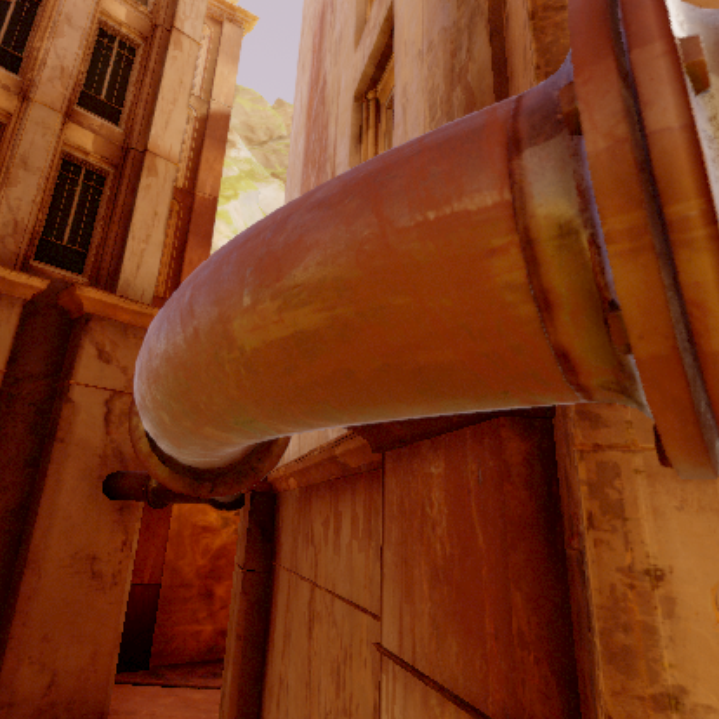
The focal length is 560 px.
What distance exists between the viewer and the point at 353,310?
2.89 feet

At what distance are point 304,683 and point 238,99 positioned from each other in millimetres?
48694

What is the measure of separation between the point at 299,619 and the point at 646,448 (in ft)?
13.9

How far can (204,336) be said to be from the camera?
1.18 m

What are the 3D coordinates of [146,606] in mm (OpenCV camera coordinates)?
(-5415, 6137, 14661)

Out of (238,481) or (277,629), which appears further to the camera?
(277,629)

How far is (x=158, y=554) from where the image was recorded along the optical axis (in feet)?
49.3

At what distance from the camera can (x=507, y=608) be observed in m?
1.46

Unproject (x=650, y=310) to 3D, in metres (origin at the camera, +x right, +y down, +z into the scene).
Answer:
(0.29, -0.05, 0.57)

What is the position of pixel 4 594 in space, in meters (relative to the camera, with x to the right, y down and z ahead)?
(-6.01, 3.90, 9.66)

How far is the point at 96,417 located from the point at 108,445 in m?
0.58

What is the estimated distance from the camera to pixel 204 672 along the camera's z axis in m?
14.5

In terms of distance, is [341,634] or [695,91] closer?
[695,91]

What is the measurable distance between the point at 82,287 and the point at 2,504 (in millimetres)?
4010

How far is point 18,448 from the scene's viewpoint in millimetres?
10041

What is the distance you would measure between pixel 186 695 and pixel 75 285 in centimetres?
902

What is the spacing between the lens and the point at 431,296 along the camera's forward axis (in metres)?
0.80

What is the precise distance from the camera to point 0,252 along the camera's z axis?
32.8 ft

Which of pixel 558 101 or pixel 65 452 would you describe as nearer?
pixel 558 101

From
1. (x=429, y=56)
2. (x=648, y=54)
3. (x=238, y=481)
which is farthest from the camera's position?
(x=429, y=56)

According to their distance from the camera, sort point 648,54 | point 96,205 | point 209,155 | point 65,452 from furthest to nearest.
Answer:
point 209,155, point 96,205, point 65,452, point 648,54

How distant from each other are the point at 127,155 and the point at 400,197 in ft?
44.1

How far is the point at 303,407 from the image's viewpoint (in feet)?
3.63
